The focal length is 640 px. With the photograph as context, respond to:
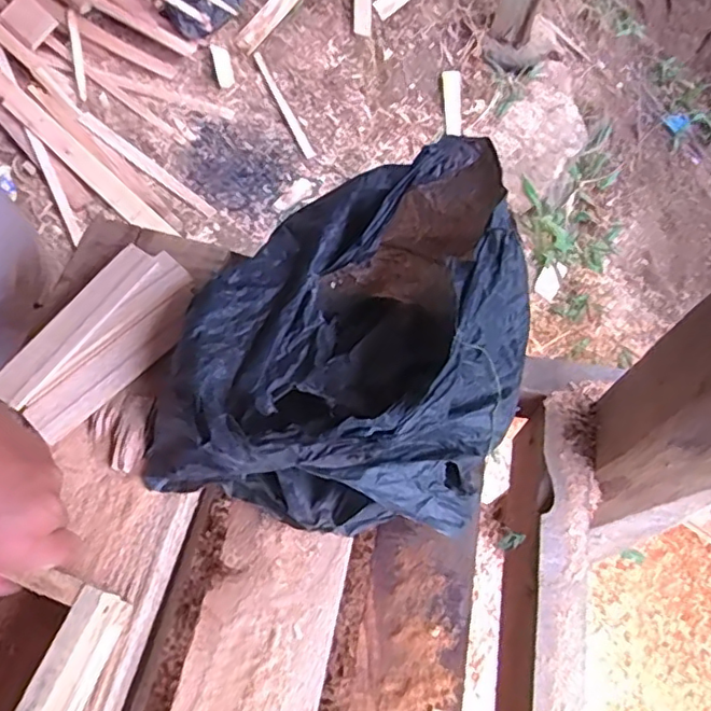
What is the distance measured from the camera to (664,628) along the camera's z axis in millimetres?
1244

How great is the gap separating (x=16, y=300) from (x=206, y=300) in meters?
0.26

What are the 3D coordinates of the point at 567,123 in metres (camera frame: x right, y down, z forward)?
(0.517, -0.567, 1.560)

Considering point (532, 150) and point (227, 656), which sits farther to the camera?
point (532, 150)

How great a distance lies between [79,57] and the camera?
151.3 centimetres

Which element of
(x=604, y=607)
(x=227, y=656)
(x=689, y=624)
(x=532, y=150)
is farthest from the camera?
(x=532, y=150)

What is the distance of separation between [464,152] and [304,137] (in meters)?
1.12

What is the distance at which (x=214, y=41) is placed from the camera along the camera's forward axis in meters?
1.52

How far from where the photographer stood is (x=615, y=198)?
5.683ft

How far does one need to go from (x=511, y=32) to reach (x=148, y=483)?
150.5 centimetres

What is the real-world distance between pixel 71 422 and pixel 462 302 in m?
0.29

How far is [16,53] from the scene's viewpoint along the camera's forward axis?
57.95 inches

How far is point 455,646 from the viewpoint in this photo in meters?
0.44

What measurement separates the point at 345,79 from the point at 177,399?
1.37 meters

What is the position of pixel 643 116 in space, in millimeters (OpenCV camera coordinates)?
(793, -657, 1759)

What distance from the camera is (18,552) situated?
37.2 cm

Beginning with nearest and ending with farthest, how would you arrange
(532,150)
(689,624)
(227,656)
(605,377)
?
(227,656) < (605,377) < (689,624) < (532,150)

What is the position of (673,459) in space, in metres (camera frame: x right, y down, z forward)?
(0.215, 0.070, 0.431)

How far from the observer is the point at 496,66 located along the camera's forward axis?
158.2cm

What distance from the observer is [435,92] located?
1.60 meters

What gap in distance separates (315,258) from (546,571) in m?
0.30

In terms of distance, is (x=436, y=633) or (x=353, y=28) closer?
(x=436, y=633)

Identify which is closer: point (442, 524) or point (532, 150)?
point (442, 524)
